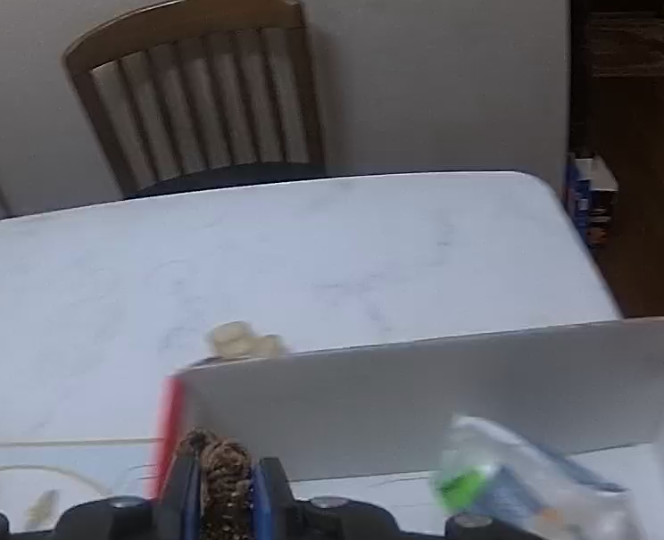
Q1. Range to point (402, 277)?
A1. 52.6 cm

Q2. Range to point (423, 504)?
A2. 37.2 cm

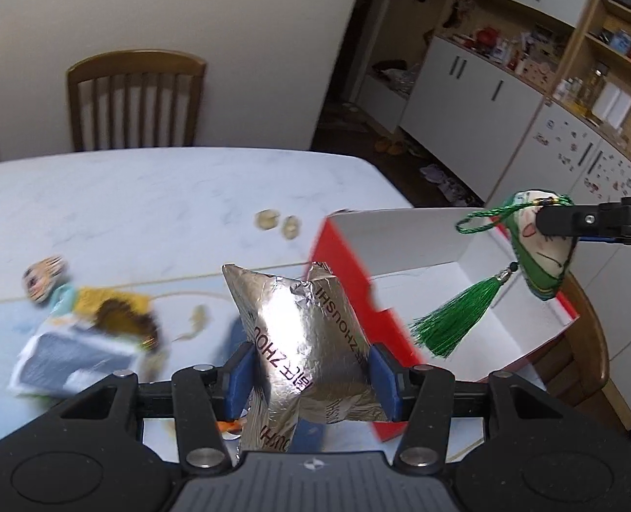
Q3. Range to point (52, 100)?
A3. 89.6 cm

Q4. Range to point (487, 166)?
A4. 203.9 cm

